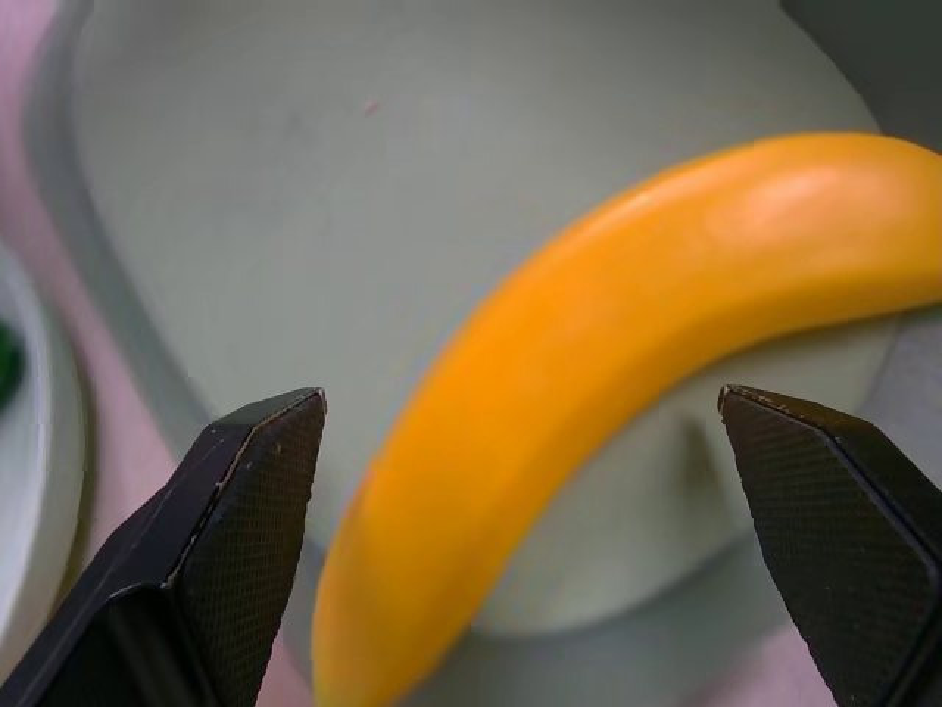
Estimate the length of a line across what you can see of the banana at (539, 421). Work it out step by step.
True size ≈ 12.9 cm
Opposite edges: (322, 580), (918, 146)
Size in the image = sqrt((918 - 322)^2 + (580 - 146)^2) = 737 px
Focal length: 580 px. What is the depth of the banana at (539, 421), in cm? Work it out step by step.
Distance = focal length * true size / size in the image = 580 * 12.9 / 737 = 10.2 cm
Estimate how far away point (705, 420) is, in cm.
11.1
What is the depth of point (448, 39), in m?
0.157
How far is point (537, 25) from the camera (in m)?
0.148
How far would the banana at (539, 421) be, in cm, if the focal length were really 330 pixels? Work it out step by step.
Distance = focal length * true size / size in the image = 330 * 12.9 / 737 = 5.8 cm
